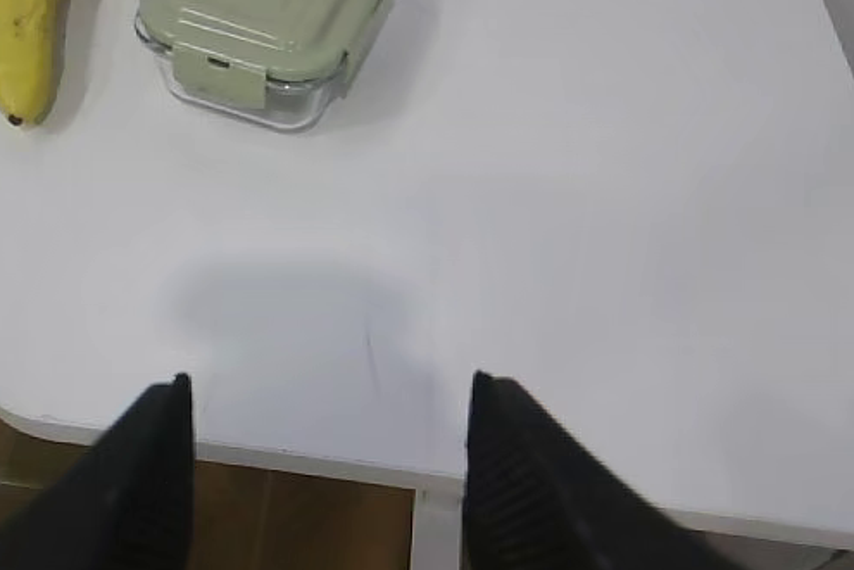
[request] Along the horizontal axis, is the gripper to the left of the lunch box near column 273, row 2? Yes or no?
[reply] No
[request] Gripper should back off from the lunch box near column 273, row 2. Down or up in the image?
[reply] Down
